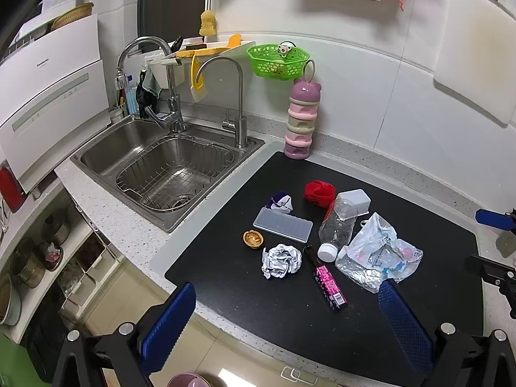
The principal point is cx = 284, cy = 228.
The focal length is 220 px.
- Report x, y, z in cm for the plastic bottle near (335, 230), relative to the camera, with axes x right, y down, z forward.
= (9.0, 1.7, 38.2)
